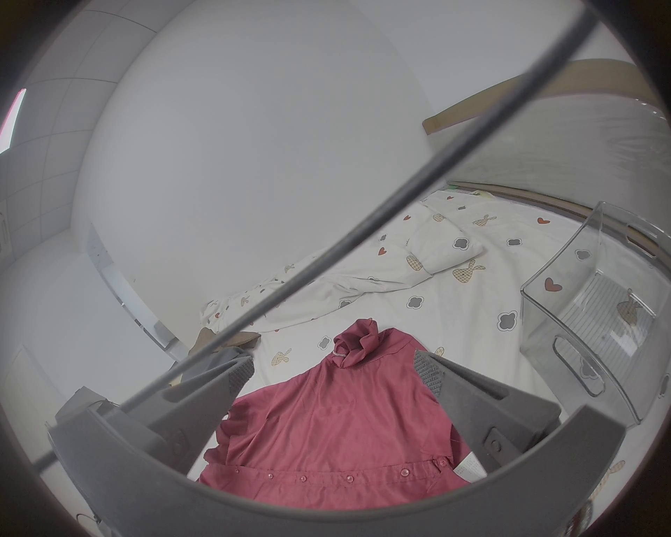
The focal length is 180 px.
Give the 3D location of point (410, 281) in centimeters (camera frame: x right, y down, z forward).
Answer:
(21.2, 3.6, 48.5)

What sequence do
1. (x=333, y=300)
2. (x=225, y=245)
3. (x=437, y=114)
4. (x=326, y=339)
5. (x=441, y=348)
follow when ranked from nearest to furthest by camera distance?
(x=441, y=348), (x=326, y=339), (x=333, y=300), (x=437, y=114), (x=225, y=245)

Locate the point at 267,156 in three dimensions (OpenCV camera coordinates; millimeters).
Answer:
(-378, -629, 878)

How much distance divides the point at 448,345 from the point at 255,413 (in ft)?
1.663

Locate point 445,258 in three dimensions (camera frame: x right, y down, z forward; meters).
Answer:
(0.296, -0.029, 0.441)

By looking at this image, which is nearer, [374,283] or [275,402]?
[275,402]

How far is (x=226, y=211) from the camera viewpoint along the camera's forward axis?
1005 mm

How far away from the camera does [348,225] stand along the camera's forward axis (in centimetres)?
105.2

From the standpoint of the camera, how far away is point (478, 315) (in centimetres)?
30.6

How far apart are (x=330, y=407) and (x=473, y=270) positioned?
471 mm

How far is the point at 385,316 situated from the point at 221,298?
1.309 m

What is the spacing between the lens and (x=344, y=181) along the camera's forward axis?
0.957 metres

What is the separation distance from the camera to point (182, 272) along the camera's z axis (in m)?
1.211

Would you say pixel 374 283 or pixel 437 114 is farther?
pixel 437 114

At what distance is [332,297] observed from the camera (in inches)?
24.75

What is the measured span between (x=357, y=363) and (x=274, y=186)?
98.0 cm

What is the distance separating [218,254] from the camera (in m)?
1.138

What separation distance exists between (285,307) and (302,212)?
571 mm

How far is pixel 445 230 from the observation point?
503 millimetres

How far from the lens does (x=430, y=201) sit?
2.977 feet

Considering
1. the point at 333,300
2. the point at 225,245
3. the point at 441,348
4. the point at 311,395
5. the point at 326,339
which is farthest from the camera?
the point at 225,245

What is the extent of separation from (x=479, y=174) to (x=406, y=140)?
0.457 meters

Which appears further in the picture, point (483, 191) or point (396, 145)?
point (396, 145)
